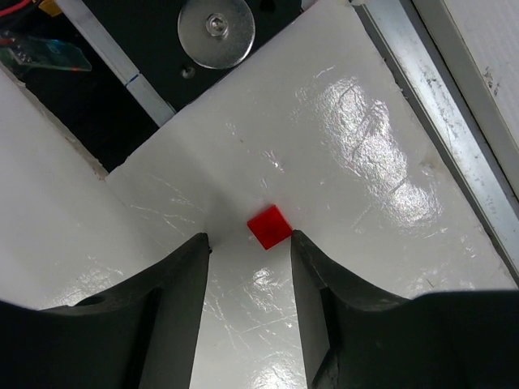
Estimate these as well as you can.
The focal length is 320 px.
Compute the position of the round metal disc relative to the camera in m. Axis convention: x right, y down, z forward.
-0.017, -0.066, 0.124
